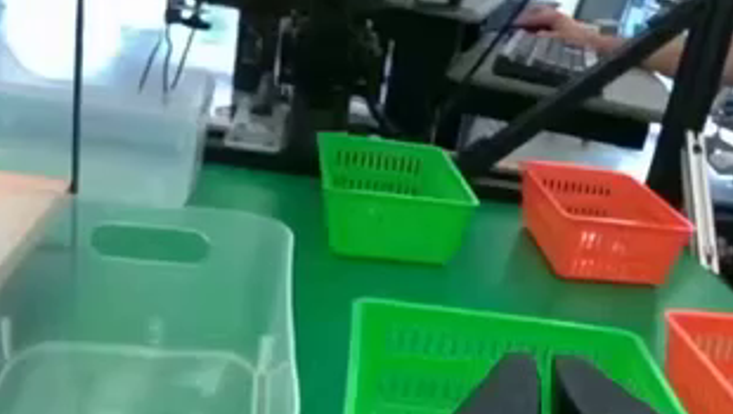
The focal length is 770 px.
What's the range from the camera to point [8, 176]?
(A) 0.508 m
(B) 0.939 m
A
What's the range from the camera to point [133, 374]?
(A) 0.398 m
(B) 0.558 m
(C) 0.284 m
A
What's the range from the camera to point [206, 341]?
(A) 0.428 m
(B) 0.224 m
A
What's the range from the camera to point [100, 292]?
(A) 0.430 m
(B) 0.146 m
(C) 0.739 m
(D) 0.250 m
A
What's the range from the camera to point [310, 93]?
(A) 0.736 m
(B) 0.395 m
A
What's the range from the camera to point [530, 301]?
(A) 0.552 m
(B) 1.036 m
A
